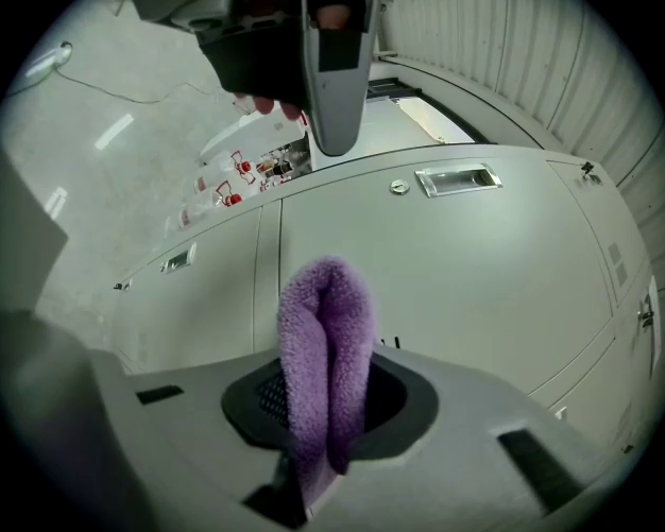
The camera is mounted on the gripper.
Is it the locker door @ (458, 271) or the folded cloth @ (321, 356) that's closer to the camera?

The folded cloth

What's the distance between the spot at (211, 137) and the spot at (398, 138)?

72.0 in

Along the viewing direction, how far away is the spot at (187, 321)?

7.0 in

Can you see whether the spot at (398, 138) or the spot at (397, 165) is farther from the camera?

The spot at (398, 138)

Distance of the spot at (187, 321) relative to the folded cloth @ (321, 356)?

9.3 in

